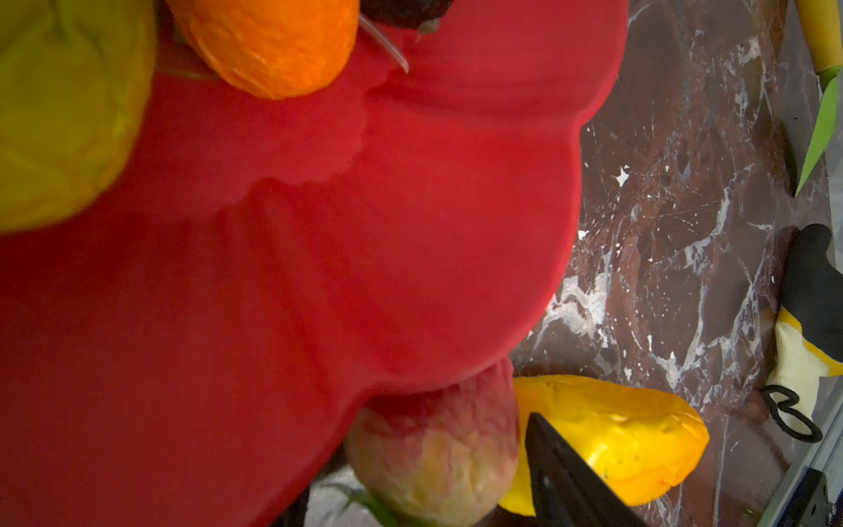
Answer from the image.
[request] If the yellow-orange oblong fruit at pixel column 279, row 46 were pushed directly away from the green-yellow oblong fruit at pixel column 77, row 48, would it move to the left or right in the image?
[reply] Right
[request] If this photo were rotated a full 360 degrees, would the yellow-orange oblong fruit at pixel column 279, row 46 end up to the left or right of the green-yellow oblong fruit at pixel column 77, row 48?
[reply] Right
